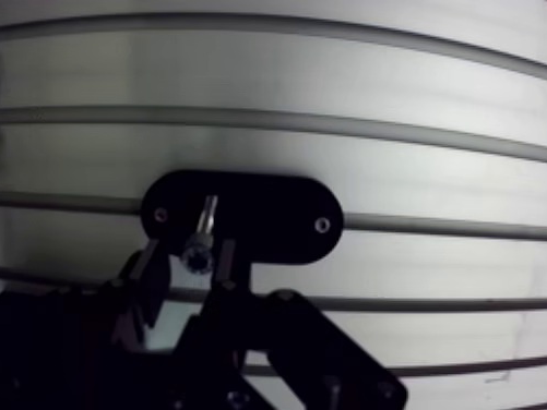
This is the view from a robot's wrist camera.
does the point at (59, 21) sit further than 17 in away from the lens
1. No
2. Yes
1
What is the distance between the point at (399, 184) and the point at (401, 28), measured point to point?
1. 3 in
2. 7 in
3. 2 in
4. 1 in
1
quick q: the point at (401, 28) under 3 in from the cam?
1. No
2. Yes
1
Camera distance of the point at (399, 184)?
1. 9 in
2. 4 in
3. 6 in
1
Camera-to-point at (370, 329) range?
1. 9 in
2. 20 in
1
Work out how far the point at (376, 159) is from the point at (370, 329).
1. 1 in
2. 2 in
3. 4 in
3
